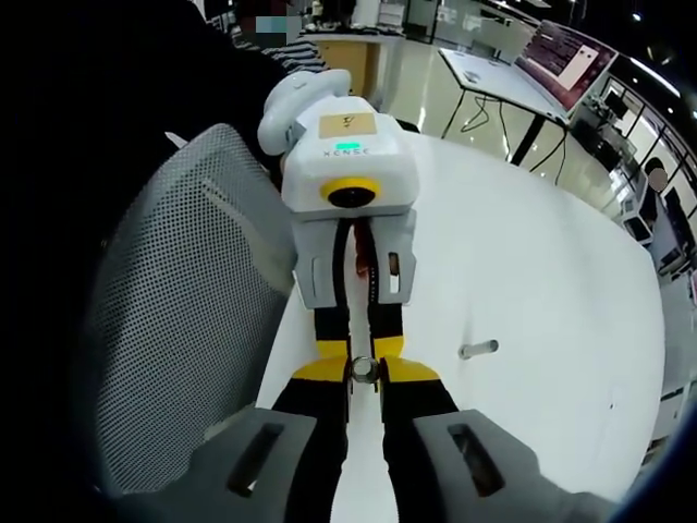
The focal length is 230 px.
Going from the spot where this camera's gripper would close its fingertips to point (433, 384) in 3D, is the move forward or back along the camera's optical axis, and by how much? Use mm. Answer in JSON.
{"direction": "back", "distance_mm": 49}

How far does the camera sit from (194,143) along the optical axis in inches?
5.24

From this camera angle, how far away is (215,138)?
147mm

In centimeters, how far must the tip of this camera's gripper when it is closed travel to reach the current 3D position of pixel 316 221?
9.3

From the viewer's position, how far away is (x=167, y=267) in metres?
0.14

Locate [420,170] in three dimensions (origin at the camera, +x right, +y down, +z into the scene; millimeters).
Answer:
(105, -144, 350)

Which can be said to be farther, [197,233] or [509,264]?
[509,264]

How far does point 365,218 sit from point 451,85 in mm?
3345

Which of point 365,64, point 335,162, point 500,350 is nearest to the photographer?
point 335,162

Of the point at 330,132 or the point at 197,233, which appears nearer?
the point at 330,132

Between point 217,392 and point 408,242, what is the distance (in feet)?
0.80

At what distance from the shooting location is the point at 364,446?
0.565 ft

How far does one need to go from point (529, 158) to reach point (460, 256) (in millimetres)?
2372

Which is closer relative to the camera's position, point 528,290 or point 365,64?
point 528,290

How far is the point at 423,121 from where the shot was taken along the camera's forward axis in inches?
72.14

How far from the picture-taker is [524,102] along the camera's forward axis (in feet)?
0.89

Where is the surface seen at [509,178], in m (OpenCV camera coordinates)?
(0.300, -0.158, 0.363)

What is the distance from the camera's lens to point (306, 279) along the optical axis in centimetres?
14.8

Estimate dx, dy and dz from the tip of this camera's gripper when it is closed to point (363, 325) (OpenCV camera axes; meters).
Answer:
(0.003, 0.008, 0.109)

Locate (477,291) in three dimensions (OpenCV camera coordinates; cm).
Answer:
(14.8, 4.1, 25.4)

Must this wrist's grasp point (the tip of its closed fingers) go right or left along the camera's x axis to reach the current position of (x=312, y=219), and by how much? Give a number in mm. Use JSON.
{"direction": "left", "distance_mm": 32}

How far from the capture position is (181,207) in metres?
0.14

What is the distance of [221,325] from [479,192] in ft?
1.34

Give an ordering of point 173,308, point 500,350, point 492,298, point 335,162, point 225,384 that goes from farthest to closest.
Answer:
point 492,298
point 500,350
point 225,384
point 173,308
point 335,162

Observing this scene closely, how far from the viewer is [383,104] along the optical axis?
186.5cm

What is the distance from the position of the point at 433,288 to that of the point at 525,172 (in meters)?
0.38

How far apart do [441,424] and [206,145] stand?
22.3 cm
